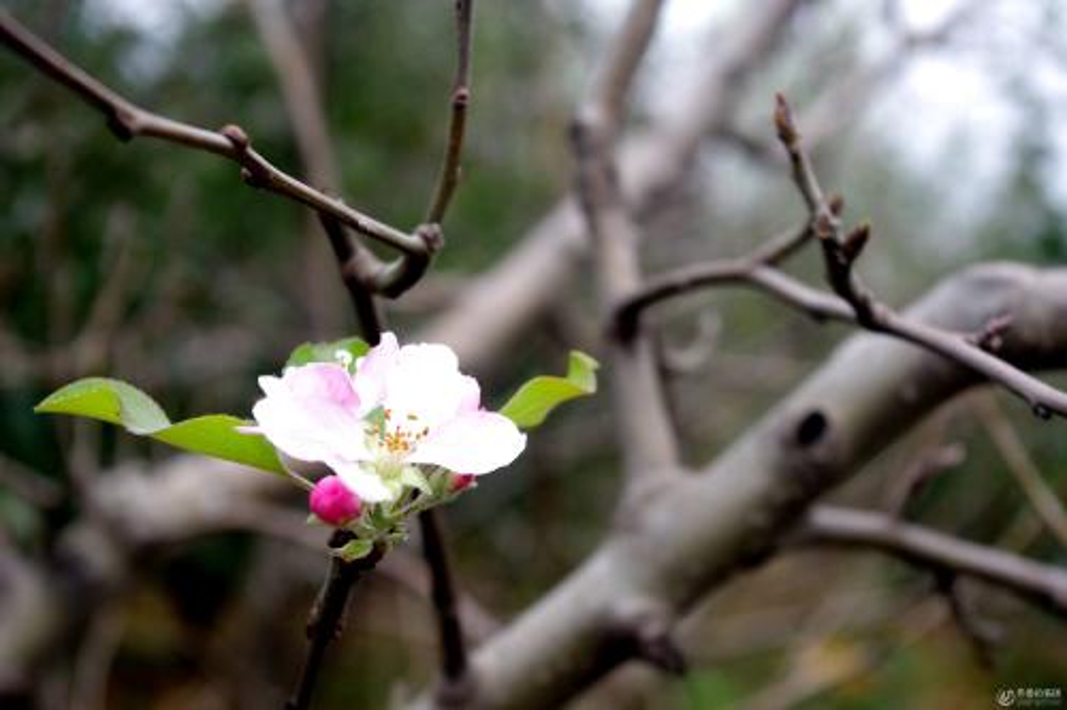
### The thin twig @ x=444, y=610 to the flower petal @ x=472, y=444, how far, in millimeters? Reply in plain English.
The actual distance between the thin twig @ x=444, y=610 and the flower petal @ x=472, y=444 is close to 113 mm.

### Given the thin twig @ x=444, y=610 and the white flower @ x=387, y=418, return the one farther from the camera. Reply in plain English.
Comparing the thin twig @ x=444, y=610 with the white flower @ x=387, y=418, the object at greater depth is the thin twig.

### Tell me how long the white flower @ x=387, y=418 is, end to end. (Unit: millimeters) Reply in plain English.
The object referred to as the white flower @ x=387, y=418 is roughly 43 mm long.

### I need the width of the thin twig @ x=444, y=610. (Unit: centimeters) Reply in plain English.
Side to side, the width of the thin twig @ x=444, y=610 is about 0.5 cm.

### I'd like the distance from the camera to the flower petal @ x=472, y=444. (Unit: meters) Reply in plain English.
Looking through the camera, the flower petal @ x=472, y=444 is about 0.223 m away.

